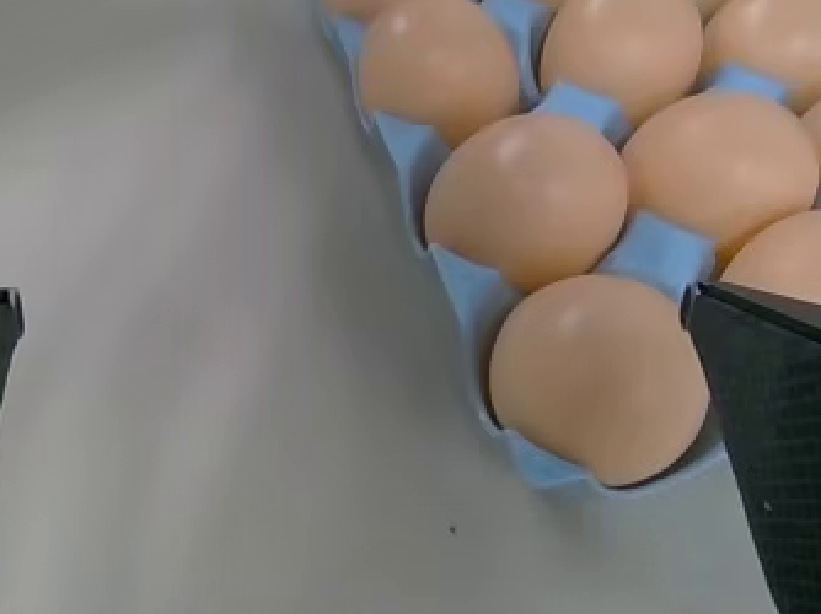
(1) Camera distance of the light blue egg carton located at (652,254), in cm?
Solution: 22.2 centimetres
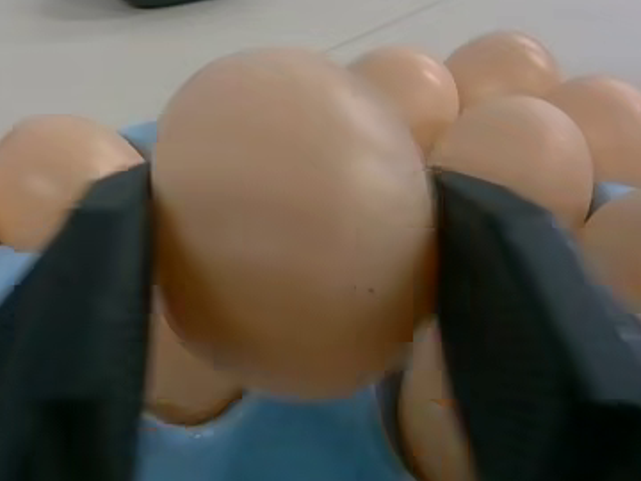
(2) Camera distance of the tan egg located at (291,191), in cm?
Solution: 8.5 centimetres
